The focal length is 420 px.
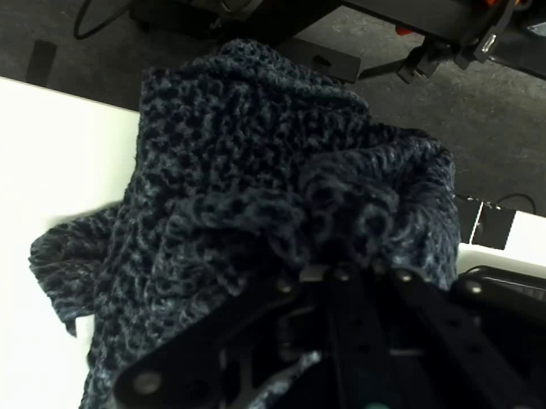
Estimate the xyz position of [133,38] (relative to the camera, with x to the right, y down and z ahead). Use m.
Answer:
(-0.364, -0.433, 1.086)

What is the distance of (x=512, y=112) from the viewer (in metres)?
1.42

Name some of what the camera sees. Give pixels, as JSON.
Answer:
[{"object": "blanket", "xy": [221, 147]}]

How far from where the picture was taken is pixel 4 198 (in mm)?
354

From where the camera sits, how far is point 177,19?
1042mm

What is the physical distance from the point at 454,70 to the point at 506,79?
0.673 ft

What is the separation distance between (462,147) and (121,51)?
1.09m

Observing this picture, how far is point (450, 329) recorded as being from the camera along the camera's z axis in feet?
0.31

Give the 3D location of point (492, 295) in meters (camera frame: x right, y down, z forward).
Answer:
(0.061, 0.025, 0.117)

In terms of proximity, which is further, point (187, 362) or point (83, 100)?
point (83, 100)

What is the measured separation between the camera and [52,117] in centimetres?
35.2

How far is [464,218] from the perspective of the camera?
1.578ft

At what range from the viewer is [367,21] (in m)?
1.21

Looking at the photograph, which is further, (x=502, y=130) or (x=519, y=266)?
(x=502, y=130)

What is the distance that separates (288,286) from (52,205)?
315 mm

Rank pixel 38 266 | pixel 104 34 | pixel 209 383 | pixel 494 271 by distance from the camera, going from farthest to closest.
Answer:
pixel 104 34 → pixel 494 271 → pixel 38 266 → pixel 209 383

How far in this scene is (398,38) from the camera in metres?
1.24

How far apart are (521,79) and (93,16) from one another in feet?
4.39
